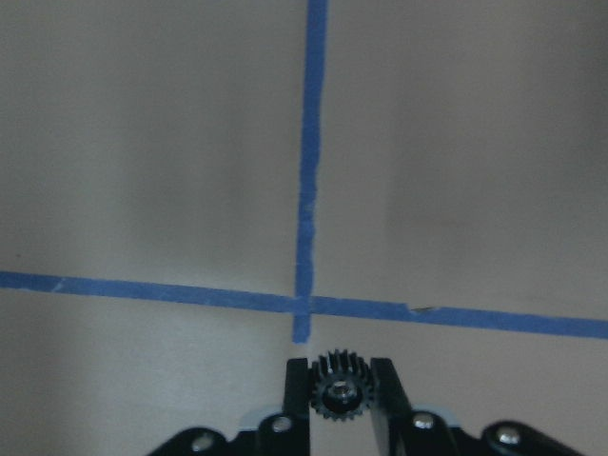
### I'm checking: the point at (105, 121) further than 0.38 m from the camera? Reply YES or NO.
NO

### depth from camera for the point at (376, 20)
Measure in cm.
The point at (376, 20) sits about 21.2 cm away.

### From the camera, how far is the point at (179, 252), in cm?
It's about 24.1 cm away.

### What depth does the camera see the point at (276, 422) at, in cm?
Its depth is about 11.5 cm.

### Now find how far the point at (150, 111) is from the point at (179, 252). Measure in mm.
I get 76 mm.

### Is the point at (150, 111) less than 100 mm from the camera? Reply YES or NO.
NO

